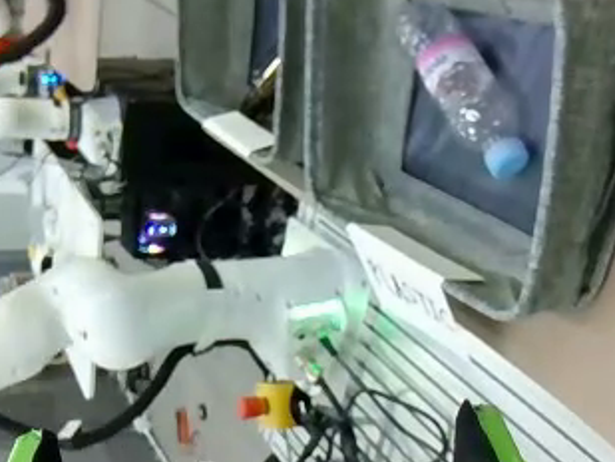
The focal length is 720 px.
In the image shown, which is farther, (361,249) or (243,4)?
(243,4)

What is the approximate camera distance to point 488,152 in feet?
1.820

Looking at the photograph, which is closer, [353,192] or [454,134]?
[454,134]

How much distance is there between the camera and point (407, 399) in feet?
2.975

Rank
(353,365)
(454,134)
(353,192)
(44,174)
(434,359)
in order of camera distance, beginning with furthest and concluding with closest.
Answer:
(44,174), (353,365), (434,359), (353,192), (454,134)

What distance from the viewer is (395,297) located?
0.631 m

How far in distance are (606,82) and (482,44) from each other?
7.15 inches

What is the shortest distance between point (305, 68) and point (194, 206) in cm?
185.8

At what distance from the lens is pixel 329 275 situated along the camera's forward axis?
1.008 meters

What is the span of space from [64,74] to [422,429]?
64.44 inches

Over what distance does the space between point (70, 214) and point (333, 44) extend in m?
1.826

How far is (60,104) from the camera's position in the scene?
77.08 inches

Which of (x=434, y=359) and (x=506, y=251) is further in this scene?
(x=434, y=359)

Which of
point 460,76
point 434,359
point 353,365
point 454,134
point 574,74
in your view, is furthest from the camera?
point 353,365

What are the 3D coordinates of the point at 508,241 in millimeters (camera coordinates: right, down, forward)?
(161, 8, 566)

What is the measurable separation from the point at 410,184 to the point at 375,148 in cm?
5.1

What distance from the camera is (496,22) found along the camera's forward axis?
1.858ft

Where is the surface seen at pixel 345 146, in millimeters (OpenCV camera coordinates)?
(36, -79, 679)

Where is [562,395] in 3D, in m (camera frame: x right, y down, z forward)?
(0.198, 0.124, 0.529)

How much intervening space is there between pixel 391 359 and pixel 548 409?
0.270 m

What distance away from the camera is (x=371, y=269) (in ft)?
2.097

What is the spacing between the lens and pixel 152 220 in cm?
247.7

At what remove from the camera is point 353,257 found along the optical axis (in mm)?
994
